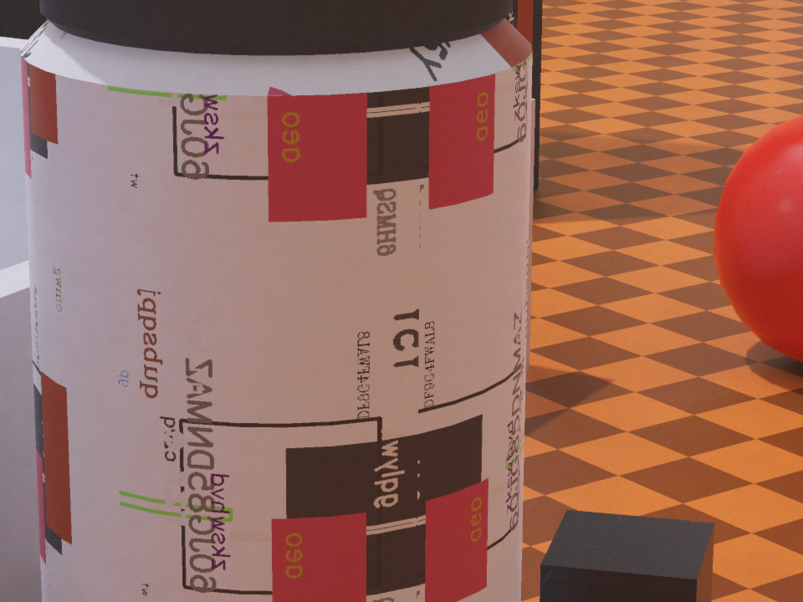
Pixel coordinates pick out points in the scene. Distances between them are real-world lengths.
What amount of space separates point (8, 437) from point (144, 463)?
0.079m

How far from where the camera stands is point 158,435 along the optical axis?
0.384m

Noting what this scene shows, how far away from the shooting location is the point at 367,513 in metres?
0.387

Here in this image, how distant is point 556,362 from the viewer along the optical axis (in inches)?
26.02

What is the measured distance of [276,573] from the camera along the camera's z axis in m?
0.387

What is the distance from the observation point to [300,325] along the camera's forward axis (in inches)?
14.79

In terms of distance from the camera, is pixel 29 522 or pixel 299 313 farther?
pixel 29 522

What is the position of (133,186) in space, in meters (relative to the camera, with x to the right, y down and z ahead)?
(-0.042, -0.018, 0.375)

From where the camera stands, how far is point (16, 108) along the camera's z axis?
70.7cm

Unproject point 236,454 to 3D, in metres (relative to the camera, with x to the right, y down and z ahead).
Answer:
(-0.026, 0.024, 0.381)

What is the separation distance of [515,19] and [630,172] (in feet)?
0.327

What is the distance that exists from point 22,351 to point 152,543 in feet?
0.264

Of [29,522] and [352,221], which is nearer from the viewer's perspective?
[352,221]

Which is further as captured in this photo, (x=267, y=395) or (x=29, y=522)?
(x=29, y=522)

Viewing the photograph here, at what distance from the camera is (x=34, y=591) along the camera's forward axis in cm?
47.2

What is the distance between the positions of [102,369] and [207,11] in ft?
0.204

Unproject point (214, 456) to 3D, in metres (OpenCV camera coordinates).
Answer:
(-0.030, 0.025, 0.382)

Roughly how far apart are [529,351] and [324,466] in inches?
11.49

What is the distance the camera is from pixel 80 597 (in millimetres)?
404

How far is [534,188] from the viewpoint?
0.849 m

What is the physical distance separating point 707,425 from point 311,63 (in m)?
0.267
